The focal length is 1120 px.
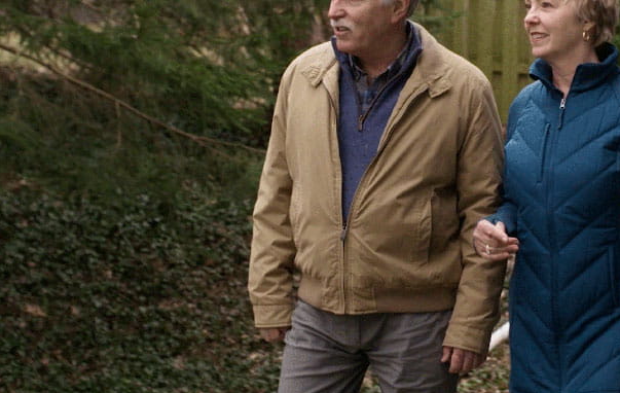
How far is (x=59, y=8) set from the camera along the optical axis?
645 cm

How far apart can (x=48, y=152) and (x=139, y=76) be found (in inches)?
24.1

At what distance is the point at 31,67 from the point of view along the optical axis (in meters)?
6.34

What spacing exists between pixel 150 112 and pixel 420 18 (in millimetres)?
2996

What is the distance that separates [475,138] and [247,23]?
4460 mm

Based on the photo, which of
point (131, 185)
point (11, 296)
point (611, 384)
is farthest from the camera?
point (11, 296)

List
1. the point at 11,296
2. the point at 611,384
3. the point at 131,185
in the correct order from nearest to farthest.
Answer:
the point at 611,384 < the point at 131,185 < the point at 11,296

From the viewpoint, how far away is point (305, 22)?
23.9 ft

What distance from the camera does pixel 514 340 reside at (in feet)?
9.12

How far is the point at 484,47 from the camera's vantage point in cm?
1148

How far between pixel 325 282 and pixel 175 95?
3.43 m

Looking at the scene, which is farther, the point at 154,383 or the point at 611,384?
the point at 154,383

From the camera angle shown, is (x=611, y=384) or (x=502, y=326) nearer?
(x=611, y=384)

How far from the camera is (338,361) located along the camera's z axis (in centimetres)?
297

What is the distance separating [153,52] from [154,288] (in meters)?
3.19

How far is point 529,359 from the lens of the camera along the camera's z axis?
2.72 m

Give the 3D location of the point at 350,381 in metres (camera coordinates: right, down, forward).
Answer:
(0.11, 0.50, 3.01)

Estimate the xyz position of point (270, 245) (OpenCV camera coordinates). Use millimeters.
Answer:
(-108, 135, 3093)

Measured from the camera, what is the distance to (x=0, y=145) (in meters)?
5.35

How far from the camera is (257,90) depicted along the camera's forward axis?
21.3 ft

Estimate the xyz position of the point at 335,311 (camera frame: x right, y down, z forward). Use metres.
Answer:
(0.07, 0.29, 2.87)

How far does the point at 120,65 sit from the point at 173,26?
103cm

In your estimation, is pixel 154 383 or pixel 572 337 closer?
pixel 572 337
